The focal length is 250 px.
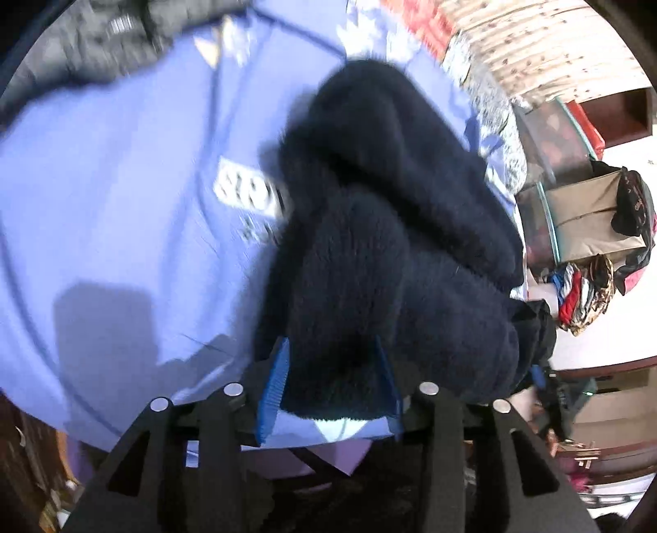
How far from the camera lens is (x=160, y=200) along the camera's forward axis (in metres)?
0.156

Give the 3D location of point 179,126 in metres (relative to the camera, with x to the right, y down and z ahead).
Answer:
(-0.133, -0.136, 0.167)

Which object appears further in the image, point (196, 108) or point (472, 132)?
point (472, 132)

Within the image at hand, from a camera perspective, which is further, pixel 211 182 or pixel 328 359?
pixel 211 182

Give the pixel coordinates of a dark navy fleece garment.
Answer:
(382, 230)

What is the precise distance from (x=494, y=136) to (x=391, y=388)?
0.825 meters

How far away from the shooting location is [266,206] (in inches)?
8.16

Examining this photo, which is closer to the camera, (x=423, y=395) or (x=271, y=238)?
(x=423, y=395)

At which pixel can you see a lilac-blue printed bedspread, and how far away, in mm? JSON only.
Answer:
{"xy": [123, 197], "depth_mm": 138}

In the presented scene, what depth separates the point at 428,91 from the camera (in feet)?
1.429

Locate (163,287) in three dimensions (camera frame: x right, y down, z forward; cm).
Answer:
(-11.6, 0.7, 15.1)

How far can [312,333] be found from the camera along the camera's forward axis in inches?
5.14

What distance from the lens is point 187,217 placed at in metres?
0.167

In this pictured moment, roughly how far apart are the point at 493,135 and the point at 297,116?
2.185 feet

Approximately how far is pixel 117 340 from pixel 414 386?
0.183m

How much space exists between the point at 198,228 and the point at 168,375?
11.2cm

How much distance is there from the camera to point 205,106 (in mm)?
183

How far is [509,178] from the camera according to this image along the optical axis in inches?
26.96

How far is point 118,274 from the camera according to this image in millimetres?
133
